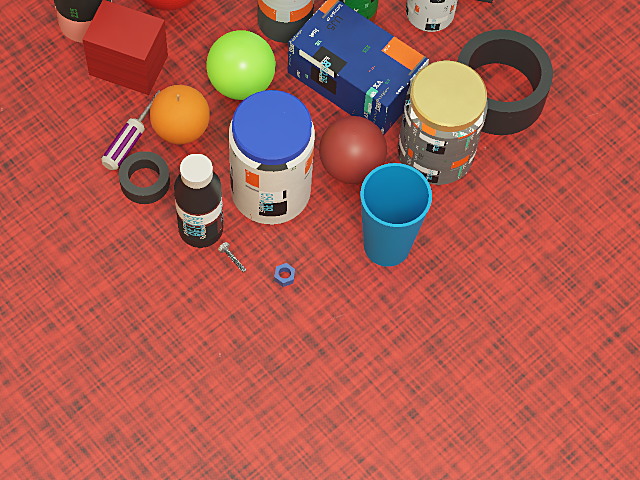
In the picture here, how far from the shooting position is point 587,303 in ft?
4.960

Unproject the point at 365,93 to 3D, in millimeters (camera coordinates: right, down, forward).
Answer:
(46, -148, 1535)

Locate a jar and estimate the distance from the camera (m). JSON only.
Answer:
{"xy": [271, 156], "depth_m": 1.411}

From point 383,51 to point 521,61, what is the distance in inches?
6.19

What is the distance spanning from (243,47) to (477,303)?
1.148ft

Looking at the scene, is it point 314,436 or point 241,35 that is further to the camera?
point 241,35

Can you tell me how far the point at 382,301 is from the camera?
4.936 feet

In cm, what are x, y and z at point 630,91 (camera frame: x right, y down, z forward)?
(33.1, -15.8, 161.9)

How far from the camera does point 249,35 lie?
5.096ft

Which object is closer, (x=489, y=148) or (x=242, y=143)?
(x=242, y=143)

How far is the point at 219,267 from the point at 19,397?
233 millimetres

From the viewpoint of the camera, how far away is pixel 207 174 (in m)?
1.413

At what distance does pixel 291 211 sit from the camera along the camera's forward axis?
1516 millimetres

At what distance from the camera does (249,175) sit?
144.6 cm

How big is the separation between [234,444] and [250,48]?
0.402 m

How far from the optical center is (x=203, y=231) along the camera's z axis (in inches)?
58.58

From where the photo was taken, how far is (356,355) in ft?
4.853

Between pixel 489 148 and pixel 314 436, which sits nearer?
pixel 314 436

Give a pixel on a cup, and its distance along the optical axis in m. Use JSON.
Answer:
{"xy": [393, 204], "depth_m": 1.501}
